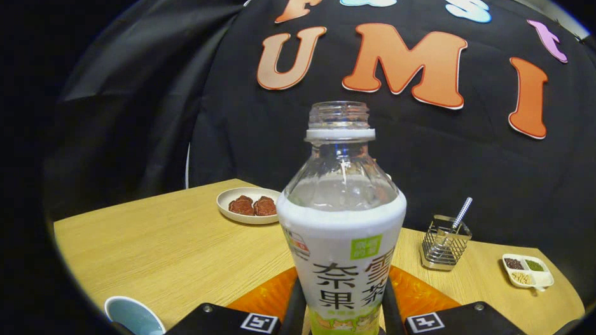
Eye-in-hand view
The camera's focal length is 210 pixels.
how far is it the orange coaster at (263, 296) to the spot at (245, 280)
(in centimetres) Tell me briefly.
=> Somewhere around 19.6 cm.
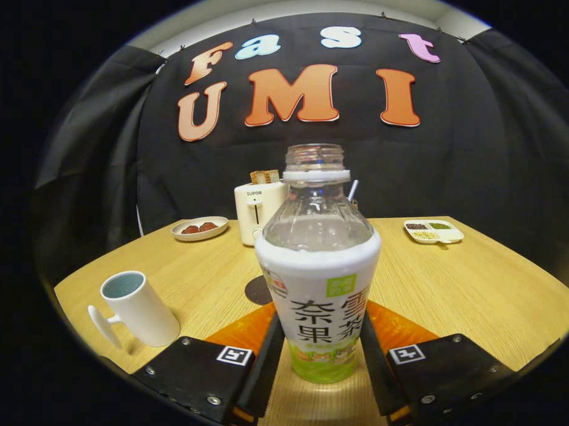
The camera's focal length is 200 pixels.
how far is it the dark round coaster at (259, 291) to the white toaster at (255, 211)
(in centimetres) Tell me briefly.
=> Somewhere around 20.7 cm.
